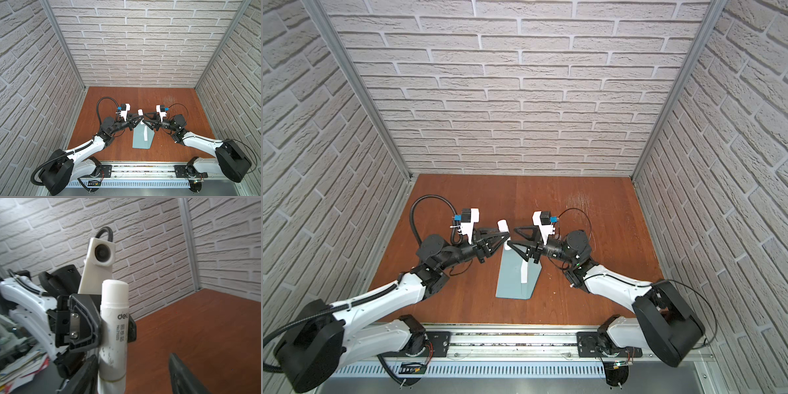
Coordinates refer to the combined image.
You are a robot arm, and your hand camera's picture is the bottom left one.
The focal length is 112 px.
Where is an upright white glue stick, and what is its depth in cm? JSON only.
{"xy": [115, 295], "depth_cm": 8.6}
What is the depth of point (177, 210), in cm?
66.0
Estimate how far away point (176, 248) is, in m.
0.71
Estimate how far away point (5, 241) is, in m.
0.53
